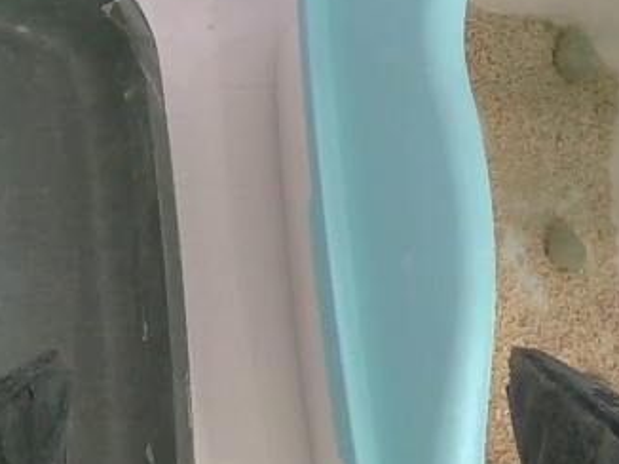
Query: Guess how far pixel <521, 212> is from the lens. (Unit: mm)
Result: 528 millimetres
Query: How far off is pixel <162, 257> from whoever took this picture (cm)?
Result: 33.9 centimetres
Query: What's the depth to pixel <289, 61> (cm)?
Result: 41.9 centimetres
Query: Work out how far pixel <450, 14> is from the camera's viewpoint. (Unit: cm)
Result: 32.1 centimetres
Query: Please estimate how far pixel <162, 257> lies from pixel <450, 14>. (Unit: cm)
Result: 16.6 centimetres
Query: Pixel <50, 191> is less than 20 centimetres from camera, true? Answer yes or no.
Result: no
